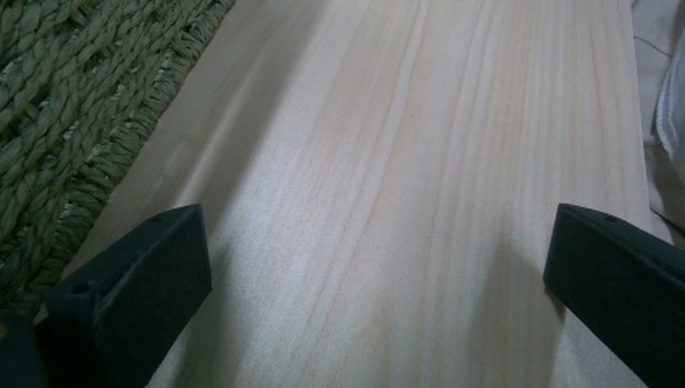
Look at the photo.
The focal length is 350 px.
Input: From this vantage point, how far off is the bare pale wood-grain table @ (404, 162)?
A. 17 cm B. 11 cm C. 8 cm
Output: B
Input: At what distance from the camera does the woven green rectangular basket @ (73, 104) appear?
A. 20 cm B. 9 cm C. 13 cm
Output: B
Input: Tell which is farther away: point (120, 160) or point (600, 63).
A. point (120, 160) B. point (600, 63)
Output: B
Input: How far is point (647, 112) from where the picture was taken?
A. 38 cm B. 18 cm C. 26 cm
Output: B
